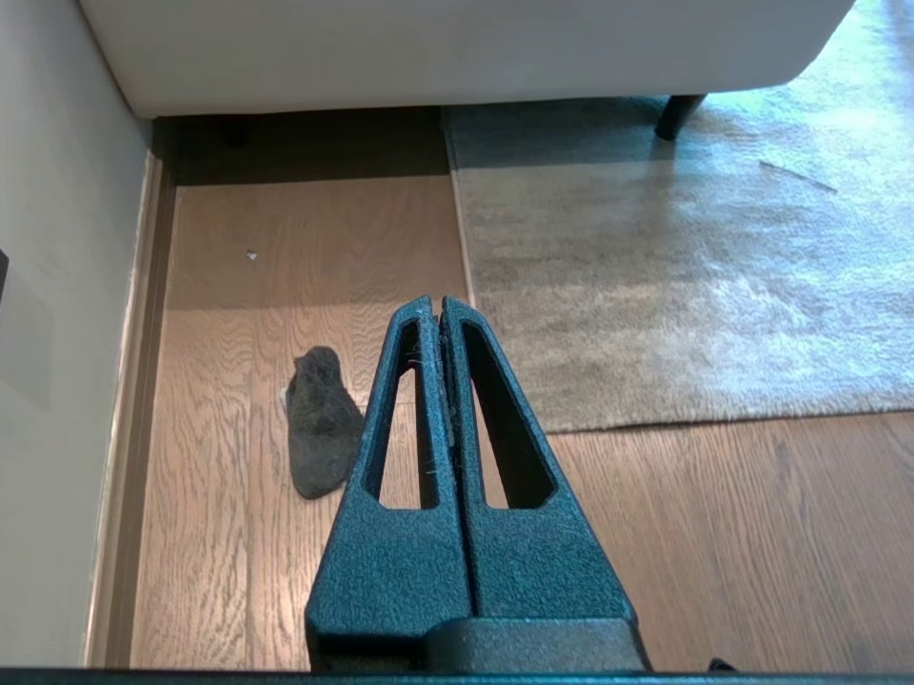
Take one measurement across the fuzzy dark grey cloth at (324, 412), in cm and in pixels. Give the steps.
Physical size ~ 16.2 cm
Opposite edges: (321, 346), (329, 492)
Size in the image = sqrt((329 - 321)**2 + (492 - 346)**2) = 146 px
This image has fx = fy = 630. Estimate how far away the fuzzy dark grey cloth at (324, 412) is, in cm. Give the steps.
Distance = focal length * physical size / size in the image = 630 * 16.2 / 146 = 69.9 cm
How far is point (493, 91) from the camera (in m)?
0.75
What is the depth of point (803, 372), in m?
0.76
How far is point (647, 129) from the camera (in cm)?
92.9
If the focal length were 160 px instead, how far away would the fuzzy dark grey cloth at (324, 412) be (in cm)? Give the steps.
Distance = focal length * physical size / size in the image = 160 * 16.2 / 146 = 17.8 cm
